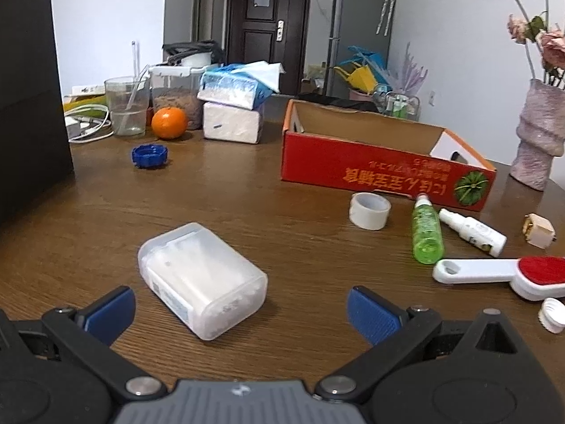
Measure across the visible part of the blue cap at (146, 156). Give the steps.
Actual size ≈ 5.3 cm
Endpoints: (131, 156), (167, 156)
Size in pixels = 167 - 131 = 36 px
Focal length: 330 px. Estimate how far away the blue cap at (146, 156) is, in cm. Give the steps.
Distance = focal length · actual size / size in pixels = 330 · 5.3 / 36 = 48.6 cm
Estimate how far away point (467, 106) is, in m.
1.31
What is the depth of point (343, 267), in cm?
30.5
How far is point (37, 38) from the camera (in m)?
0.33
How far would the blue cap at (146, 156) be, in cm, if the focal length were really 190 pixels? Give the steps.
Distance = focal length · actual size / size in pixels = 190 · 5.3 / 36 = 28.0 cm
